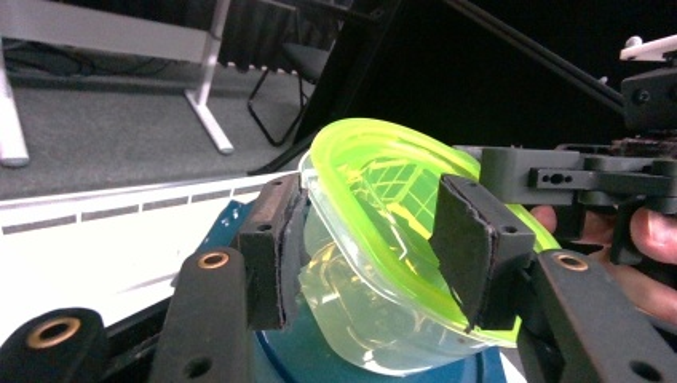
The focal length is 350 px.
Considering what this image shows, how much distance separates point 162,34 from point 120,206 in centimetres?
157.4

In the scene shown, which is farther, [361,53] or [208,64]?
[208,64]

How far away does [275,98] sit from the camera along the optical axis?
7.188 ft

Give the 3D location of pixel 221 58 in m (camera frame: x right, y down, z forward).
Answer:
(-0.729, -0.837, 2.169)

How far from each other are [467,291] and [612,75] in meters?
1.160

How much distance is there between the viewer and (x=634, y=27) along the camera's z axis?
2.914ft

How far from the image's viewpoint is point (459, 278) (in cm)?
9.1

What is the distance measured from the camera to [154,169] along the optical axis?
1.372m

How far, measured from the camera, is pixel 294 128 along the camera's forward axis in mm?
1898

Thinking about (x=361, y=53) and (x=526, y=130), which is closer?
(x=526, y=130)

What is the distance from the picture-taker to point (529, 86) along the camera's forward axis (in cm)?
104.3

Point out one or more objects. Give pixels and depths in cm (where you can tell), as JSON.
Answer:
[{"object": "neon-green lid", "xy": [384, 240]}, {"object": "black chair", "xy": [307, 61], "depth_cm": 168.7}]

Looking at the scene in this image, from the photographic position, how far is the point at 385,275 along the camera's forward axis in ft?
0.305

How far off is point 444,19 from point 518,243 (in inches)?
51.63

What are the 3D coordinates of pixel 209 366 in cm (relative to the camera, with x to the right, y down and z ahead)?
(-1.8, 2.5, 4.9)

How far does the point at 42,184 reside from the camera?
1129 mm

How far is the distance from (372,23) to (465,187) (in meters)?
1.370

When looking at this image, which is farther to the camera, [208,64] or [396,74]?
[208,64]
